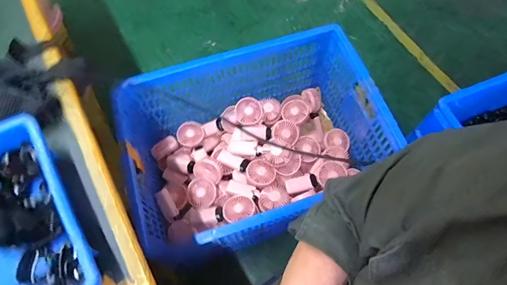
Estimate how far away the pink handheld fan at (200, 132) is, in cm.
112.3
